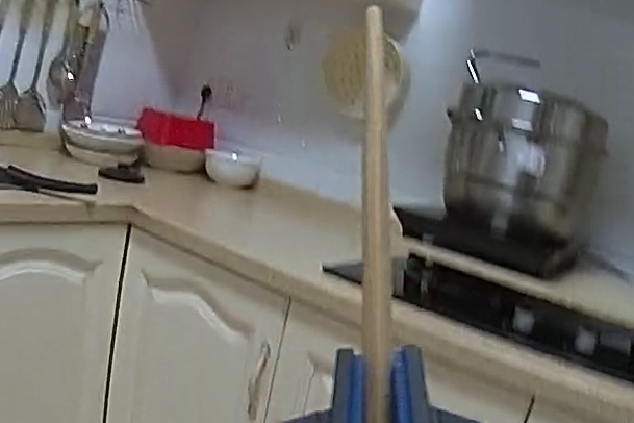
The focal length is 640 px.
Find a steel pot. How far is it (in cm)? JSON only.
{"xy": [524, 152], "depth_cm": 101.8}
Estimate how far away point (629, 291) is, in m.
1.097
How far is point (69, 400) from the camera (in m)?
1.153
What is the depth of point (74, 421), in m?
1.175
